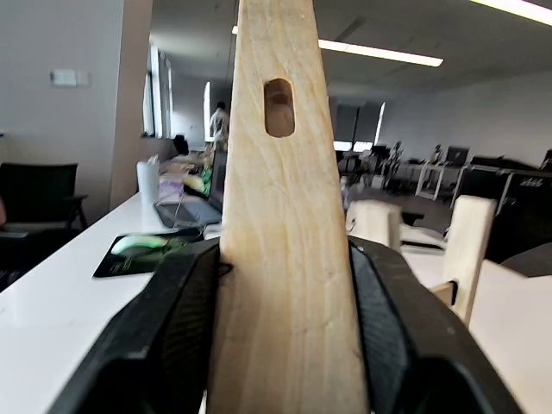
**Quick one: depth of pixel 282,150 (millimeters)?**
91 mm

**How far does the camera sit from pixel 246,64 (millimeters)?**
103 mm

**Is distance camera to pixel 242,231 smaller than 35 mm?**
No

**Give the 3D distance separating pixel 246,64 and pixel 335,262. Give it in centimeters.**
8.4 cm

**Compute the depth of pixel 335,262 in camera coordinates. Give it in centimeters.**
7.7 cm

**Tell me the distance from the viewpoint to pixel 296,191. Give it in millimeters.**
86 mm

